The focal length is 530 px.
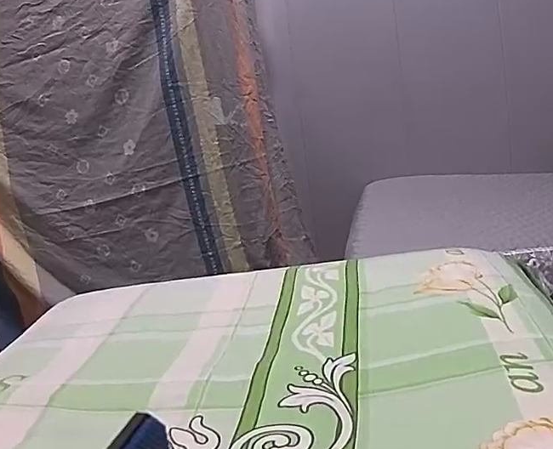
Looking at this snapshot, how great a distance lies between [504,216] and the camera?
4.326 ft

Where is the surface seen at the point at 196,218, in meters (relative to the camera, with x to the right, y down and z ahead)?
(-0.242, -0.018, 1.578)

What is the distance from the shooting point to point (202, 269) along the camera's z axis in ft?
5.275

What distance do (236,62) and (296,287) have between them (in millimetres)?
996

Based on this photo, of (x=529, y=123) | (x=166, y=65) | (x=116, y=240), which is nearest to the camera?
(x=166, y=65)

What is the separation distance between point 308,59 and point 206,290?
55.97 inches

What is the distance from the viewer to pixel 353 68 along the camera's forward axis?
75.60 inches

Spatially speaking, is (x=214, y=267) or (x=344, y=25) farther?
(x=344, y=25)

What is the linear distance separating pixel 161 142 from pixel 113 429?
1206 mm

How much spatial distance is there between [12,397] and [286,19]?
173.4 centimetres

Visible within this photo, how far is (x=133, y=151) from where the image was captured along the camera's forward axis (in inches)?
61.49

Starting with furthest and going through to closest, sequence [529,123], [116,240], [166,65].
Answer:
[529,123]
[116,240]
[166,65]

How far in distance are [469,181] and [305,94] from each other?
703mm

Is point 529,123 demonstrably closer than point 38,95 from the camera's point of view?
No

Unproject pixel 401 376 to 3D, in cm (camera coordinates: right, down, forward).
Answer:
(10.7, 13.3, 43.4)

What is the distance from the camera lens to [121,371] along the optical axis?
544 millimetres

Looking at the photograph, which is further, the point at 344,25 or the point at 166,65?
the point at 344,25

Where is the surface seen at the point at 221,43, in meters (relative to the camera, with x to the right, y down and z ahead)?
(-0.175, -0.528, 1.472)

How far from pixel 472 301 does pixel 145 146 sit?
1232 mm

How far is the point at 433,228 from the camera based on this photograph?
1298 millimetres

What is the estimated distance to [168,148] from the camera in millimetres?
1544

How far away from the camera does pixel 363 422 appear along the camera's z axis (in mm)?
383

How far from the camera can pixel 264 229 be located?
1.579 m
